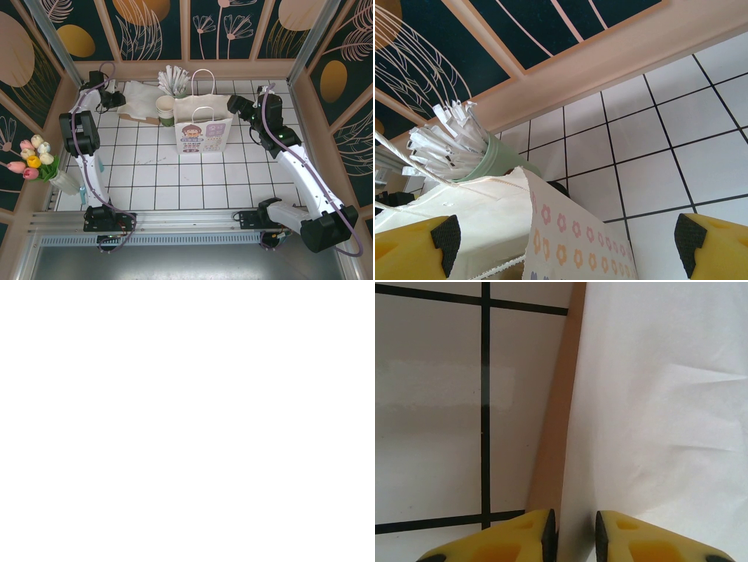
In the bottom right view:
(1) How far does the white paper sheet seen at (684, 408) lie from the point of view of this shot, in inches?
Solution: Estimated at 6.8 in.
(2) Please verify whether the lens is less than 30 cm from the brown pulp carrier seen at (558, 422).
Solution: yes
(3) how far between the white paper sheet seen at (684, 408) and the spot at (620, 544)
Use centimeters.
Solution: Roughly 12.5 cm in a straight line.
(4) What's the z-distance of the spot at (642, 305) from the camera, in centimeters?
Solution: 16.4 cm or so.
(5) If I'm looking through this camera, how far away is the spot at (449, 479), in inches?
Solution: About 5.1 in.
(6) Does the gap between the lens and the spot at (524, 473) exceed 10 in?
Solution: no
